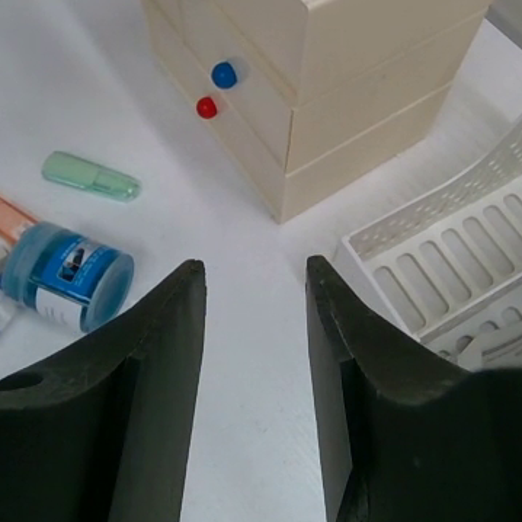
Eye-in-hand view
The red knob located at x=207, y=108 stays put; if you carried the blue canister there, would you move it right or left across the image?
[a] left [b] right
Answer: b
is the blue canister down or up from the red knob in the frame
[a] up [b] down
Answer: b
